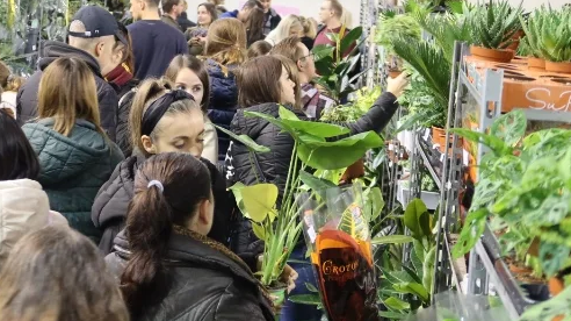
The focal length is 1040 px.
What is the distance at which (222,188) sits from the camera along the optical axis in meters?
3.03

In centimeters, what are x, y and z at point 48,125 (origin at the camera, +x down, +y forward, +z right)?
(-13, 377, -86)

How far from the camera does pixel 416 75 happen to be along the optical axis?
3.76 metres

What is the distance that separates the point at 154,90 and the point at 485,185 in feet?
6.61

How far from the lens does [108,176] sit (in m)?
3.79

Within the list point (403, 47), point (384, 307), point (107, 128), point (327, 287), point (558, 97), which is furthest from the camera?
point (107, 128)

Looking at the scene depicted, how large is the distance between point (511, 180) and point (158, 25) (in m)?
5.36

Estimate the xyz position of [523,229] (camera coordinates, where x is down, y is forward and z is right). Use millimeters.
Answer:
(102, 1553, 352)

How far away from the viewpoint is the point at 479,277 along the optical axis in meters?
2.12

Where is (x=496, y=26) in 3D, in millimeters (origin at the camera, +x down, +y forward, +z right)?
(-347, 2730, 545)

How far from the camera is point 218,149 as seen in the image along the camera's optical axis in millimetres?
4753

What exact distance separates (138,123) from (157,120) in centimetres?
13

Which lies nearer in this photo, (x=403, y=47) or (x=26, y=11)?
(x=403, y=47)

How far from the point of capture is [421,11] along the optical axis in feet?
13.1

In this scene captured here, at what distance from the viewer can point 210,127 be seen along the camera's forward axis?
4.25 m

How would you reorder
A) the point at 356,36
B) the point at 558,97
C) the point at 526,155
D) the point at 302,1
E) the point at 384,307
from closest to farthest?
the point at 526,155, the point at 558,97, the point at 384,307, the point at 356,36, the point at 302,1

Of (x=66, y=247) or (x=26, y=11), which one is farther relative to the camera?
(x=26, y=11)

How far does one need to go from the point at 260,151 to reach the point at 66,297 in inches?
86.5

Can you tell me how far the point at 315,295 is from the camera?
3.63 metres

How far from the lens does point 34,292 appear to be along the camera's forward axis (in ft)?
5.65

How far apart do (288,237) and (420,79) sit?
0.72 m

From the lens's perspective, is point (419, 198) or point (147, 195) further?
point (419, 198)

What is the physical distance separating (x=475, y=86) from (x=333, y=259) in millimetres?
591
